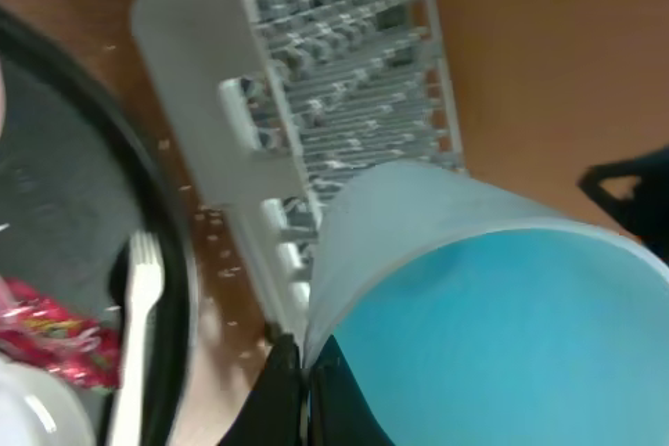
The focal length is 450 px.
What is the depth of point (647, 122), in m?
0.787
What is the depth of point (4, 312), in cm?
23.4
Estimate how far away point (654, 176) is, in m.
0.282
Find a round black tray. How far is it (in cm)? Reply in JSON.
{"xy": [69, 189], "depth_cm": 28.0}
